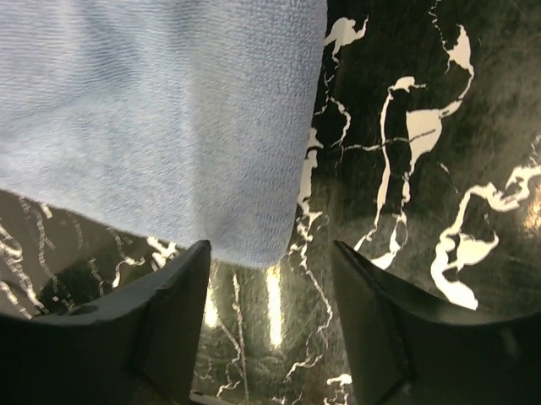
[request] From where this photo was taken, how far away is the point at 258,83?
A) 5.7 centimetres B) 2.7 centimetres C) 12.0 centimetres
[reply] C)
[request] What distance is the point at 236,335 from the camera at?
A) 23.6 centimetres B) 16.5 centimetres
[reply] A)
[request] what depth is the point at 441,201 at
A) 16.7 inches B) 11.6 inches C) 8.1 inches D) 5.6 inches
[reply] D)
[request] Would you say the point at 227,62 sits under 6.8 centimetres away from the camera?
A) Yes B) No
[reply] B)
